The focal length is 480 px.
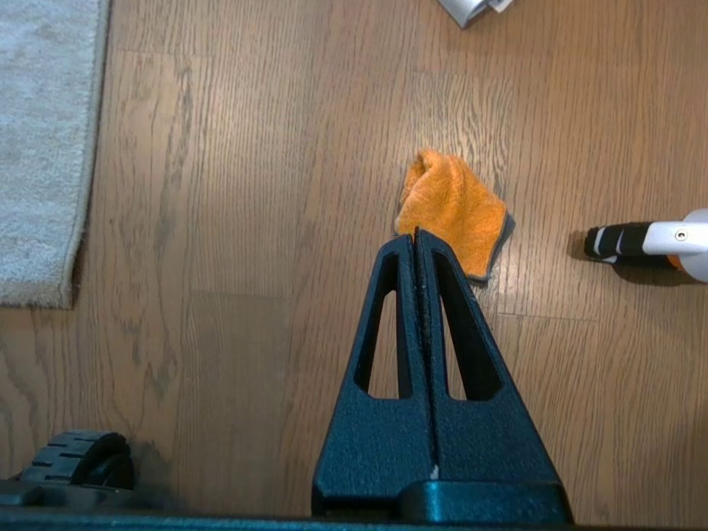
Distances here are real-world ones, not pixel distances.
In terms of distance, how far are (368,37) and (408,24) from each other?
54 mm

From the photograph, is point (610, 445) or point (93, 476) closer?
point (93, 476)

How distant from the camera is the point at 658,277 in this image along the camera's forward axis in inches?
22.57

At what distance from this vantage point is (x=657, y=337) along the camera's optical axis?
0.568 m

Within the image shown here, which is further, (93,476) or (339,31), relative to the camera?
(339,31)

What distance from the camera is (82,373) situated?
0.606m

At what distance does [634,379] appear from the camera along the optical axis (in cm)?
56.7

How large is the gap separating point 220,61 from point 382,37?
20.9 cm

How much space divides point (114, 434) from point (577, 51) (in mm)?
733

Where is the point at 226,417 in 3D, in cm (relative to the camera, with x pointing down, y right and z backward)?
(18.9, -15.8, -59.0)

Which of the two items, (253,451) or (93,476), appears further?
(253,451)

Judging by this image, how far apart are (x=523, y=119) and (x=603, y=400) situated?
0.364 metres

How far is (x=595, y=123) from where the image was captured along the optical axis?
0.586 metres

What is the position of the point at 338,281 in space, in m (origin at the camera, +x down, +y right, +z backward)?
(0.020, -0.020, -0.590)

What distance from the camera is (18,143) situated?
24.20 inches

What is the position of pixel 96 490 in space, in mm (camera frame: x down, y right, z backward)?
(198, -227, -422)

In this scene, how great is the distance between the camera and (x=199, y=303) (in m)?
0.600

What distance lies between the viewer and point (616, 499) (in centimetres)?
56.3

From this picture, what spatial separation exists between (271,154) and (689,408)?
0.610 meters

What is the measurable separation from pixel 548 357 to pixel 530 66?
0.368 m

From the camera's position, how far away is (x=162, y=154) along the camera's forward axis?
2.002ft
